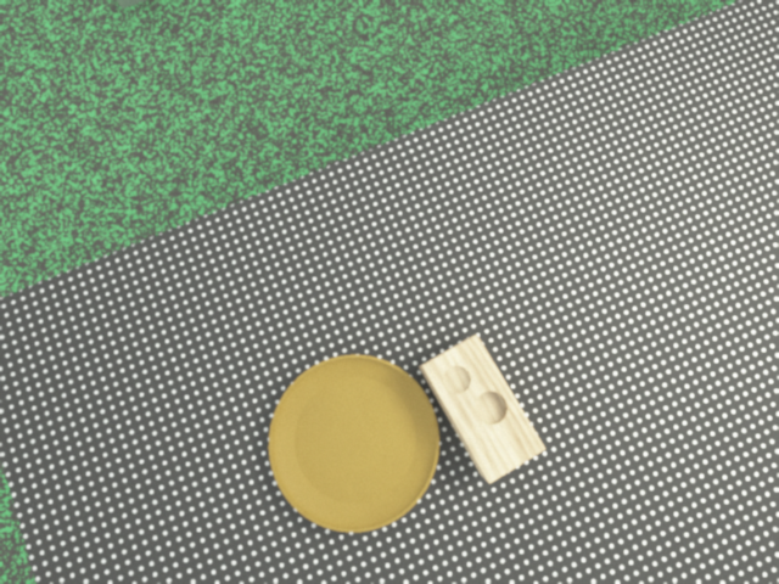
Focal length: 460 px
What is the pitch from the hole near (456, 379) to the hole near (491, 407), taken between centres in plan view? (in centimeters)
about 4.9 centimetres
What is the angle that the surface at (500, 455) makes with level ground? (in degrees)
about 0°
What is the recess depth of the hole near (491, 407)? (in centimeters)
about 1.3 centimetres
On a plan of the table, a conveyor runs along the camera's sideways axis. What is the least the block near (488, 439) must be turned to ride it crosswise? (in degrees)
about 32°
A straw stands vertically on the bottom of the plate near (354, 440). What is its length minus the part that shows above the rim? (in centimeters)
about 1.5 centimetres
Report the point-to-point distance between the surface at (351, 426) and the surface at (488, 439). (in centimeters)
about 16.3 centimetres
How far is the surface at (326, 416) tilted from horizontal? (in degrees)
about 0°
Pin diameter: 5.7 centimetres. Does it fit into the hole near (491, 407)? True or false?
false
